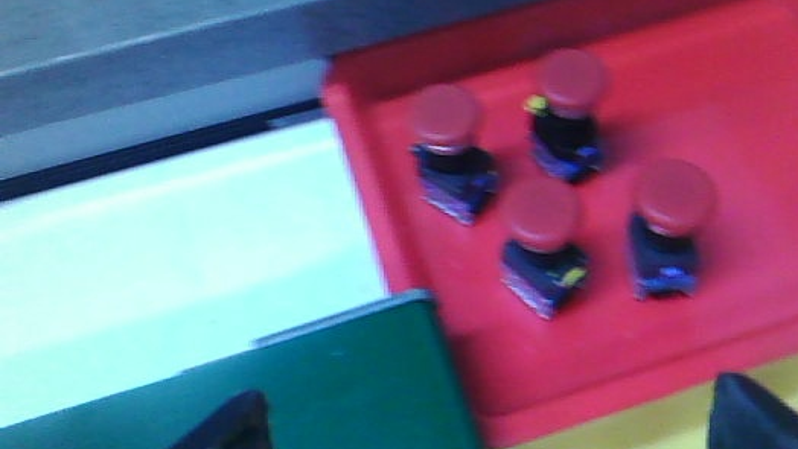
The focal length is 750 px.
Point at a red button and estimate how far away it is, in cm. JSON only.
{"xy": [675, 191], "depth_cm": 33.8}
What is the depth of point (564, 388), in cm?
37.2
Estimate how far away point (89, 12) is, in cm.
38.7
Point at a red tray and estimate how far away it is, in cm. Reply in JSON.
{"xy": [756, 73], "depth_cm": 47.2}
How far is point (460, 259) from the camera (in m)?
0.412
